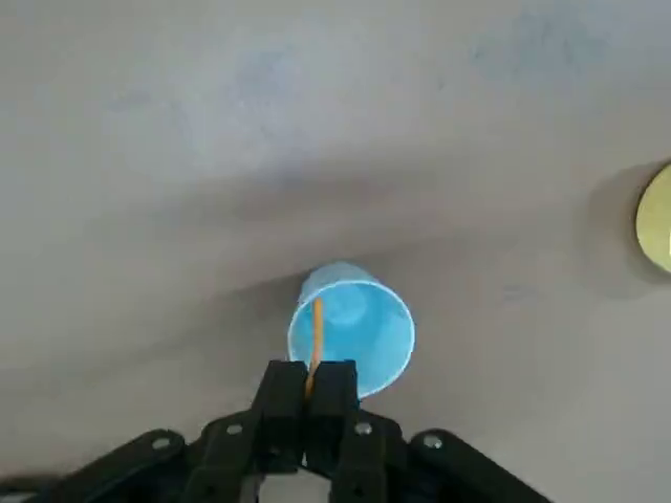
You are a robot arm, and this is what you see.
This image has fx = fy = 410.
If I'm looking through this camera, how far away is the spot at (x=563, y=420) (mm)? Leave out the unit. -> 387
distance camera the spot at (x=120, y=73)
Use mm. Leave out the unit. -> 261
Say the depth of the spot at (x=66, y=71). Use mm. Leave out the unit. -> 257
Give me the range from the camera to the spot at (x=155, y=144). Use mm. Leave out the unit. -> 275
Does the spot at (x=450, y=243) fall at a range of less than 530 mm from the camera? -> yes
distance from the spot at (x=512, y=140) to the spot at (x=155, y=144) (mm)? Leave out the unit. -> 258
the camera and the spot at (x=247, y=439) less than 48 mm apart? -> no
